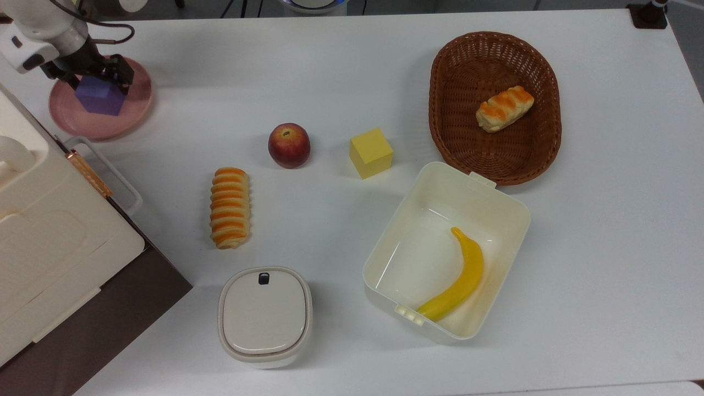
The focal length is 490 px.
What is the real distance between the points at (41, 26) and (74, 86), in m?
0.238
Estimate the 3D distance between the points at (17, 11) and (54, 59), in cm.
13.0
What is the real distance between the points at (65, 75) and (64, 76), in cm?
1.8
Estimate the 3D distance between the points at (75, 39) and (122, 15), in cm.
10.3
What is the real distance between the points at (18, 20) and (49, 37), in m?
0.046
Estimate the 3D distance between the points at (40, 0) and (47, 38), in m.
0.073
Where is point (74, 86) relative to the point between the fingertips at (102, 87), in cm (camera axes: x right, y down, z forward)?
-4.3, 0.2, -1.7
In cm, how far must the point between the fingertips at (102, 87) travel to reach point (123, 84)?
5.7
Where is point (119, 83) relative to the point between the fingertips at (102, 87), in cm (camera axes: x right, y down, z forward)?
5.2, 0.3, -4.0
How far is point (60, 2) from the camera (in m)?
0.704
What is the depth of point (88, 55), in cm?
81.2
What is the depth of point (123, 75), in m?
0.877
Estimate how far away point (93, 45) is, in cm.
82.1
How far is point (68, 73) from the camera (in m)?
0.868
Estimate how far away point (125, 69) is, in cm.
87.8
